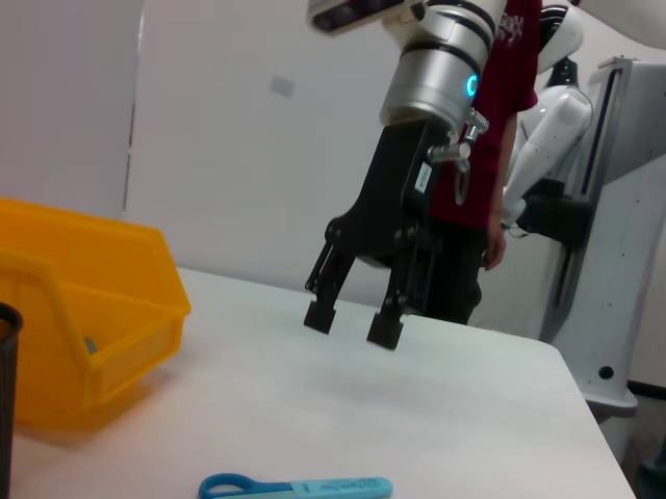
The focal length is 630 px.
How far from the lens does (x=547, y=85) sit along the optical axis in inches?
79.62

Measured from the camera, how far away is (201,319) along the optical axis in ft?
2.232

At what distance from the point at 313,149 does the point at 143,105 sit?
23.8 centimetres

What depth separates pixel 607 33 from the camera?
249.2cm

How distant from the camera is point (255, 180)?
2.794 ft

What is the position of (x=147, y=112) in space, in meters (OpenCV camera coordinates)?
(-0.241, -0.188, 0.856)

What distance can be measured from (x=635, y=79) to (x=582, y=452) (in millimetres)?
1638

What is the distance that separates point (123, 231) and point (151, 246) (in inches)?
1.07

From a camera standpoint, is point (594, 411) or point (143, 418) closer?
point (143, 418)

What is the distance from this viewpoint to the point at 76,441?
41.7cm

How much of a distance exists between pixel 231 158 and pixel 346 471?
52.3 centimetres

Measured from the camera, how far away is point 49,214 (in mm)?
529

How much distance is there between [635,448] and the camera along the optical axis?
2308 millimetres

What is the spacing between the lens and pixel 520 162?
1.892m

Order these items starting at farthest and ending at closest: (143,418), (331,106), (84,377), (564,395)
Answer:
(331,106)
(564,395)
(143,418)
(84,377)

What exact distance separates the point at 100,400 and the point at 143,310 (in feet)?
0.382

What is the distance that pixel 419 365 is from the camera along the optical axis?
2.118 ft

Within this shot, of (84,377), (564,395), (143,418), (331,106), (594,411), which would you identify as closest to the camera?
(84,377)

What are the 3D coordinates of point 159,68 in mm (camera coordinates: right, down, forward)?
(-220, -244, 844)

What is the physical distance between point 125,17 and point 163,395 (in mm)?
523

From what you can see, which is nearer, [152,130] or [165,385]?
[165,385]

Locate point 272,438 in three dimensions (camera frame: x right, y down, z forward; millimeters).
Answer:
(-39, 134, 458)

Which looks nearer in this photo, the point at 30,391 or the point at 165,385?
the point at 30,391
